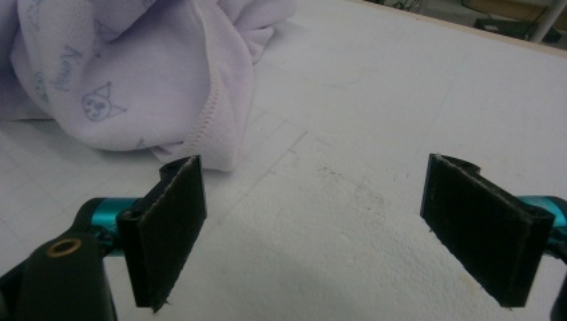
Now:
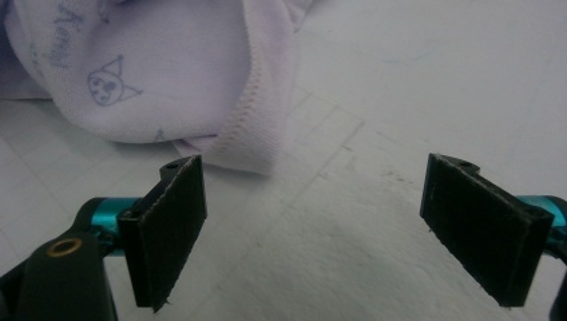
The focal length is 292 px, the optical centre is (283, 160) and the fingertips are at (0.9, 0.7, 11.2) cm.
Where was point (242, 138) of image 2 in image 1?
[204, 141]
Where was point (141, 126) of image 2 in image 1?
[125, 136]
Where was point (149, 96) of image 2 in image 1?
[132, 113]
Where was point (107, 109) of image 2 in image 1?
[98, 123]
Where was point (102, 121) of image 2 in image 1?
[93, 132]
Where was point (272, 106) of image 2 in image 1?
[227, 117]
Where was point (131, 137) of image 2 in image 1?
[117, 145]
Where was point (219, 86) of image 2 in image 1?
[190, 104]
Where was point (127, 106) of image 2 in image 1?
[114, 121]
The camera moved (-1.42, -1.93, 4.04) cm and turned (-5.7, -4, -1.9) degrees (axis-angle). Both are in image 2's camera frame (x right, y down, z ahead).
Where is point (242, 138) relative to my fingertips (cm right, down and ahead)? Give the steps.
Same point in image 1: (204, 141)
Lens distortion: small
With the camera's turn undone = (204, 141) rotated by (5.7, 4, 1.9) degrees = (226, 110)
Disparity in y = 110 - 138 = -28 px
Pixels from centre = 110 - 160 = -50 px
Depth = (focal length · move down - pixels from centre · move ahead) / disparity = (292 · (-1.93) - (-50) · 4.04) / (-28) = (-563.56 - (-202)) / (-28) = -361.56 / (-28) = 12.9 cm
Right of the camera = (x - centre x) · depth / focal length = (242 - 283) · 12.9 / 292 = -1.8 cm
Down from the camera = (y - centre y) · depth / focal length = (138 - 160) · 12.9 / 292 = -1.0 cm
Offset = (right, down, depth) - fingertips = (-1.8, -1.0, 12.9) - (0.9, 0.7, 11.2) = (-2.7, -1.7, 1.7) cm
Between the fingers? no
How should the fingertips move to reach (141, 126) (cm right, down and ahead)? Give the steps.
Same point in image 1: (125, 136)
Lens distortion: small
With the camera's turn undone = (125, 136) rotated by (5.7, 4, 1.9) degrees = (150, 103)
Disparity in y = 103 - 126 = -23 px
Pixels from centre = 103 - 160 = -57 px
Depth = (focal length · move down - pixels from centre · move ahead) / disparity = (292 · (-1.93) - (-57) · 4.04) / (-23) = (-563.56 - (-230.28)) / (-23) = -333.28 / (-23) = 14.5 cm
Right of the camera = (x - centre x) · depth / focal length = (141 - 283) · 14.5 / 292 = -7.1 cm
Down from the camera = (y - centre y) · depth / focal length = (126 - 160) · 14.5 / 292 = -1.7 cm
Offset = (right, down, depth) - fingertips = (-7.1, -1.7, 14.5) - (0.9, 0.7, 11.2) = (-8.0, -2.4, 3.3) cm
Between the fingers? no
